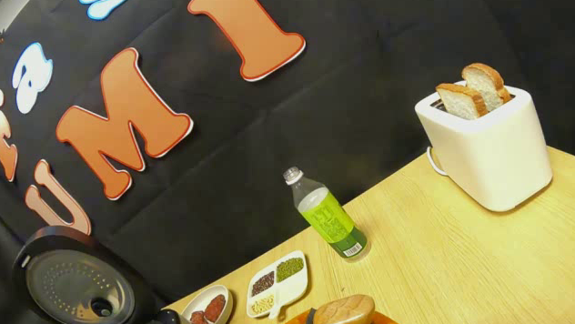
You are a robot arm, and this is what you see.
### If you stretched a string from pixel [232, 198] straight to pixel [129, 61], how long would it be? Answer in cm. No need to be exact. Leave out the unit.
47

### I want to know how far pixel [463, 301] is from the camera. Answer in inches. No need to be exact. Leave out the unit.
9

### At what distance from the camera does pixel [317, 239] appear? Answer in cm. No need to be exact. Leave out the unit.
57

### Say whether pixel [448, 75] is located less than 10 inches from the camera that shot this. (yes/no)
no

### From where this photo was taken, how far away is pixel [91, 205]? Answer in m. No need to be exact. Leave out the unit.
0.72

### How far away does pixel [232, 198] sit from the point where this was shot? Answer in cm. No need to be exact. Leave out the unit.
70

